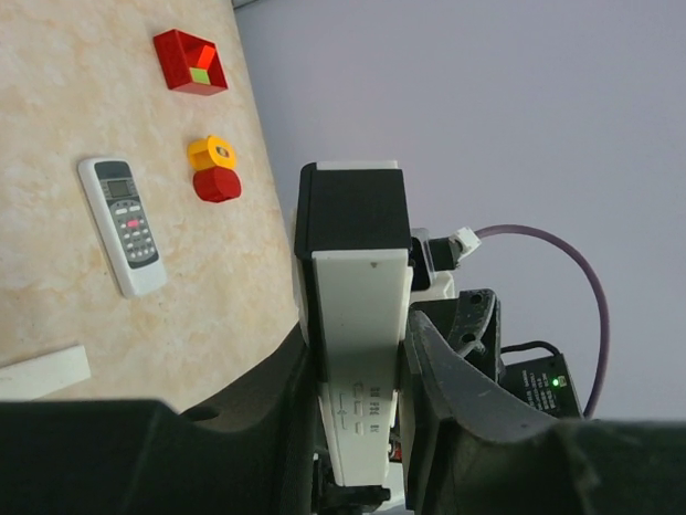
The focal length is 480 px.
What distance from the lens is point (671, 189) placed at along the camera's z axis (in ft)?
2.32

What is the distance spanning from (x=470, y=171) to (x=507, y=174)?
0.06 m

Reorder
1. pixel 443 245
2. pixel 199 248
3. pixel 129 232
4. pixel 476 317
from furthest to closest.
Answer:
pixel 199 248 > pixel 129 232 > pixel 443 245 > pixel 476 317

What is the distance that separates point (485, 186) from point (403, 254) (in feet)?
2.44

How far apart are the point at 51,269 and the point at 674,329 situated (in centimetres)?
83.6

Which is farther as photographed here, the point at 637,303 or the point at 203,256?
the point at 637,303

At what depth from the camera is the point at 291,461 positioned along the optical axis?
92mm

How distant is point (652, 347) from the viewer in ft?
2.42

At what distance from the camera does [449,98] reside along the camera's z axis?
0.80m

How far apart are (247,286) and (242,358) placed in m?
0.10

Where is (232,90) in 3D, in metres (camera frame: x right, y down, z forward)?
(-0.175, -0.267, 0.770)

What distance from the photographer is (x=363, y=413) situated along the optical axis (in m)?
0.14

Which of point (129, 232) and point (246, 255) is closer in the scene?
point (129, 232)

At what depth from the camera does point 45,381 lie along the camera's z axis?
0.36 m

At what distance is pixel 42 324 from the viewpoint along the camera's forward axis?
0.37 m

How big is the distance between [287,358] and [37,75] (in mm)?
439

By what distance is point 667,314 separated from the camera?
725 mm

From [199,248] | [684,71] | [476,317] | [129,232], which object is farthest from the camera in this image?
[684,71]

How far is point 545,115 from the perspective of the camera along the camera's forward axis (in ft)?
2.48

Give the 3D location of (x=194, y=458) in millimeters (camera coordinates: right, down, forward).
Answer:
(-13, 18, 44)

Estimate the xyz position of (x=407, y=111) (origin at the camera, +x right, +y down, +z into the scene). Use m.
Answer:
(0.111, -0.253, 0.821)

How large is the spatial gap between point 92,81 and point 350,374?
0.48 meters

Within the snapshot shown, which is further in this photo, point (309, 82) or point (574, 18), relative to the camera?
point (309, 82)
